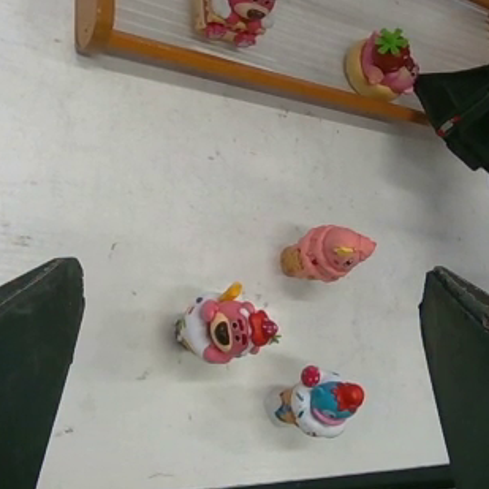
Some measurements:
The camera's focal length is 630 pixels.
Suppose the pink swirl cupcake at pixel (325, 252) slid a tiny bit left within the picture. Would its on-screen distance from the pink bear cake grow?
No.

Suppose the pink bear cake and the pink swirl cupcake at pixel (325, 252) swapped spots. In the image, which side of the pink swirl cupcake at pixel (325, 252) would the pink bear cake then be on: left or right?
Right.

